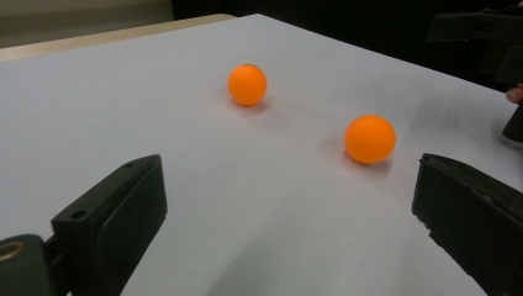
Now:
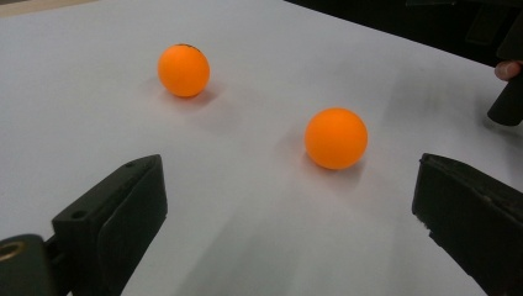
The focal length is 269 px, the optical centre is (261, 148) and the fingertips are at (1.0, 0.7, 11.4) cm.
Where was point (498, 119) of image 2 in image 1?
[511, 135]
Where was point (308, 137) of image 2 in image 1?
[347, 137]
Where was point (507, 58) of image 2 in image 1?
[510, 83]
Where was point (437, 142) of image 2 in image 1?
[456, 152]
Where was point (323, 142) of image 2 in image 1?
[359, 141]
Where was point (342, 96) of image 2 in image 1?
[374, 110]
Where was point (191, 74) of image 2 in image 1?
[253, 87]
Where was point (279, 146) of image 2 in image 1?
[321, 146]
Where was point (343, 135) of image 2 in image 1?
[376, 134]
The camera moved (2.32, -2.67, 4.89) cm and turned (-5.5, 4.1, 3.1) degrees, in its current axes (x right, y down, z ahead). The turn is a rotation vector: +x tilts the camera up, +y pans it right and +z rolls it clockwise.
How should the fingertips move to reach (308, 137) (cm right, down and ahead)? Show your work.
In image 1: (347, 137)
Lens distortion: small
With the camera's turn undone = (347, 137) rotated by (5.5, -4.1, -3.1) degrees = (326, 107)
Parallax in y = 107 - 137 = -30 px
Pixels from centre = 107 - 148 = -41 px
Depth = (focal length * move down - pixels from centre * move ahead) / parallax = (269 * (-2.67) - (-41) * 4.89) / (-30) = (-718.23 - (-200.49)) / (-30) = -517.74 / (-30) = 17.3 cm
Right of the camera = (x - centre x) * depth / focal length = (308 - 261) * 17.3 / 269 = 3.0 cm
Down from the camera = (y - centre y) * depth / focal length = (137 - 148) * 17.3 / 269 = -0.7 cm
Offset = (right, down, depth) - fingertips = (3.0, -0.7, 17.3) - (1.0, 0.7, 11.4) = (2.0, -1.4, 5.9) cm
Is that point where the fingertips would close? no
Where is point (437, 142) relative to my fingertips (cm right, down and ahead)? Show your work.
In image 1: (456, 152)
Lens distortion: small
With the camera's turn undone = (456, 152) rotated by (5.5, -4.1, -3.1) degrees = (428, 117)
Parallax in y = 117 - 142 = -25 px
Pixels from centre = 117 - 148 = -31 px
Depth = (focal length * move down - pixels from centre * move ahead) / parallax = (269 * (-2.67) - (-31) * 4.89) / (-25) = (-718.23 - (-151.59)) / (-25) = -566.64 / (-25) = 22.7 cm
Right of the camera = (x - centre x) * depth / focal length = (437 - 261) * 22.7 / 269 = 14.9 cm
Down from the camera = (y - centre y) * depth / focal length = (142 - 148) * 22.7 / 269 = -0.5 cm
Offset = (right, down, depth) - fingertips = (14.9, -0.5, 22.7) - (1.0, 0.7, 11.4) = (13.9, -1.2, 11.3) cm
Is that point where the fingertips would close? no
